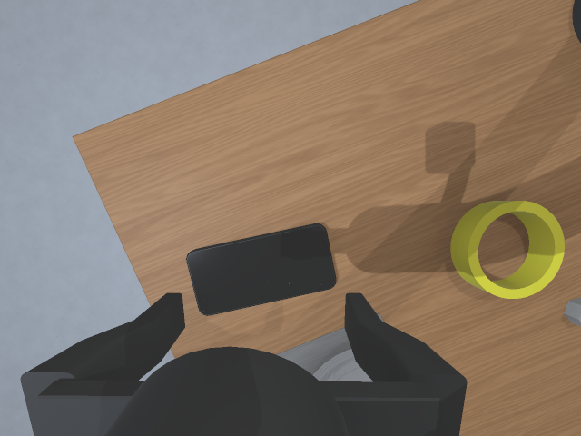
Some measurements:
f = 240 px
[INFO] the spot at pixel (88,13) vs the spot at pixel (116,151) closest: the spot at pixel (116,151)
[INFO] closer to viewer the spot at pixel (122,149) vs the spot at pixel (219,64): the spot at pixel (122,149)
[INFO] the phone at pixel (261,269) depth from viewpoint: 23.8cm
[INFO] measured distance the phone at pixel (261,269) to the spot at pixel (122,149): 17.9cm
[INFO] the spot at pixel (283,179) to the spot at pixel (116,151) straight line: 16.4cm
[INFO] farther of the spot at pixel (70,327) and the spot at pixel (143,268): the spot at pixel (70,327)
